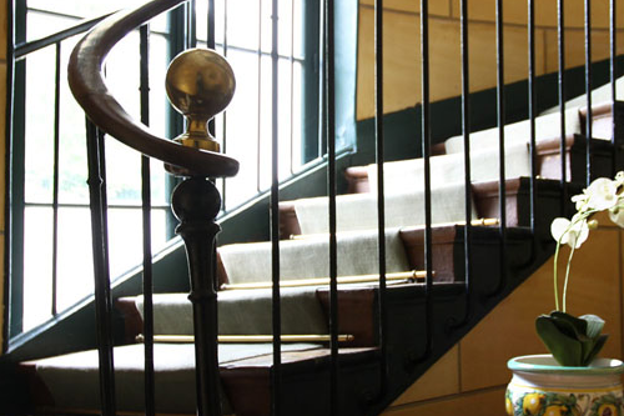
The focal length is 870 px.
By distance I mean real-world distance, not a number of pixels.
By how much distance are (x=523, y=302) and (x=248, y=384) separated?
951 millimetres

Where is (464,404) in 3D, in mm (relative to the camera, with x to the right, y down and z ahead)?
(415, 529, 2346)

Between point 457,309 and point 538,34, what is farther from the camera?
point 538,34

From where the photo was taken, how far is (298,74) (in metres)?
3.88

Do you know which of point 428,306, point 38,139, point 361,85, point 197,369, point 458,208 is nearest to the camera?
point 197,369

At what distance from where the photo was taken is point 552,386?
1828 mm

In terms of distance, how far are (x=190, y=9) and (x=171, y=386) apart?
172 cm

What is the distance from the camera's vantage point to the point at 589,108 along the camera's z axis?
2323mm

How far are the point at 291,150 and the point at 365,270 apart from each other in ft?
4.59

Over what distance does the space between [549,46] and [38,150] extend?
7.66ft

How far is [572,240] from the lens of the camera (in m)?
1.93

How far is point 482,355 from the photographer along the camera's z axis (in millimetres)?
2377

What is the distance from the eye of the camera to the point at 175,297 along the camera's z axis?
8.69ft

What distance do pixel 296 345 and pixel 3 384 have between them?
1036 mm

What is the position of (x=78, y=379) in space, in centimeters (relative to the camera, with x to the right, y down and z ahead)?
(-62, 45, 239)

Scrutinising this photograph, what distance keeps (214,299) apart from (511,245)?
1.28 m

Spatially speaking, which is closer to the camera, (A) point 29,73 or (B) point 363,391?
(B) point 363,391

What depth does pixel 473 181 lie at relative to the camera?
2.69m

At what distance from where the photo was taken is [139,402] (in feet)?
7.04

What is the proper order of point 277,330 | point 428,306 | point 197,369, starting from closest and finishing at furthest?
1. point 197,369
2. point 277,330
3. point 428,306

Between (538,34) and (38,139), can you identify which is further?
(538,34)

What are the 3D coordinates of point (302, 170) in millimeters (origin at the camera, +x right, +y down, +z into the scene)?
(-36, -155, 3583)

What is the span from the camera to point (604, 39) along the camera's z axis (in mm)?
4047
